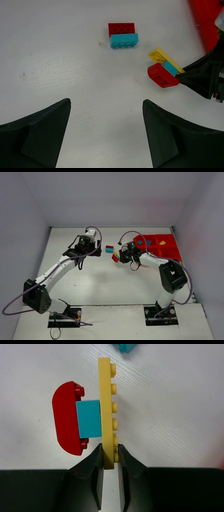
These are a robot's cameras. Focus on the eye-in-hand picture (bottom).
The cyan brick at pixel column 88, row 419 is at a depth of 0.116 m.
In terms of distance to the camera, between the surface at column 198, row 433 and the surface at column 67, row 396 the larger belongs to the surface at column 198, row 433.
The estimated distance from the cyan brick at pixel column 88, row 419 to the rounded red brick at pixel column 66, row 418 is 0.019 m.
